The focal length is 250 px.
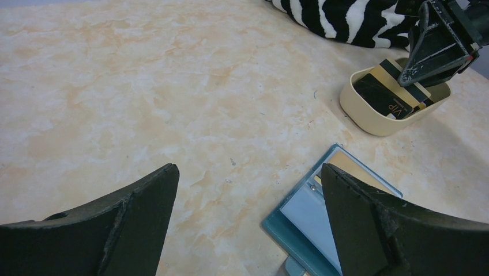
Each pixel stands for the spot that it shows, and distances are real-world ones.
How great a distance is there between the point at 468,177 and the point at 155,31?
1.744 ft

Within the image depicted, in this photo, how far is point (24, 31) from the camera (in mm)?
358

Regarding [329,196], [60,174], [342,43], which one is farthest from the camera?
[342,43]

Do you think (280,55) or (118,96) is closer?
(118,96)

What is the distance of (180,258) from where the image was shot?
0.751ft

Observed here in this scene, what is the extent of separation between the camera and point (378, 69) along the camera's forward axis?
0.382 metres

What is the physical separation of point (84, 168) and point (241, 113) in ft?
0.641

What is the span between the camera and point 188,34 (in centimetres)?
42.6

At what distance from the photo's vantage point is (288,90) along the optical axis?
390 mm

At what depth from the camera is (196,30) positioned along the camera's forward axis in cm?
43.8

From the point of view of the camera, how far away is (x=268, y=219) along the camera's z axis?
260 mm

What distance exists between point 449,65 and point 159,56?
0.403 m

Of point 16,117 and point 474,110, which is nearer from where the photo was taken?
point 16,117

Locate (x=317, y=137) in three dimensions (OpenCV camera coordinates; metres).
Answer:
(0.094, -0.001, 0.345)

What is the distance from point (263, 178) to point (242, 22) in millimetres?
333

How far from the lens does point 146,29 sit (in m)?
0.413

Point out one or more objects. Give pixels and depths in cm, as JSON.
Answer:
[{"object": "holder", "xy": [314, 221], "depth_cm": 25.0}]

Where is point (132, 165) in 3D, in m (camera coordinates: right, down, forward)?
(-0.127, 0.030, 0.272)
